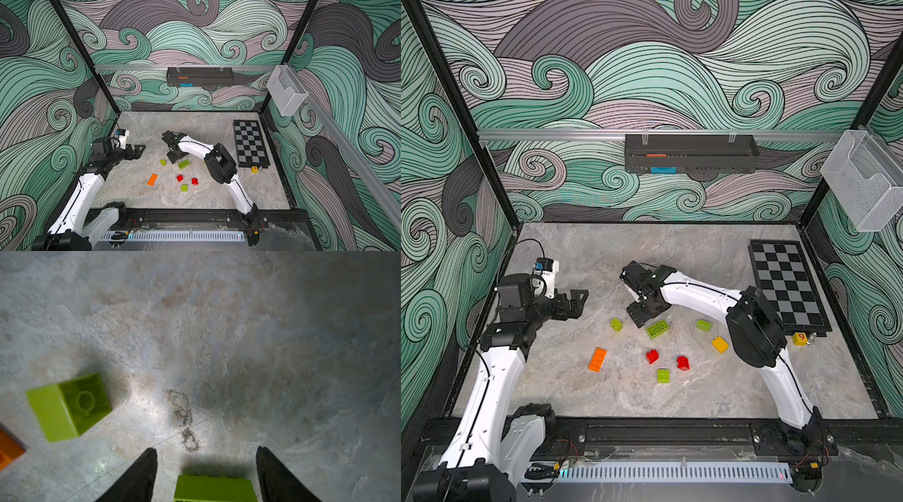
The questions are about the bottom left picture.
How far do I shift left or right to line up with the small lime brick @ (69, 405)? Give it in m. About 0.085 meters to the left.
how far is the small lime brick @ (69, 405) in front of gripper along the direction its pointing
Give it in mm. Something like 7 millimeters.
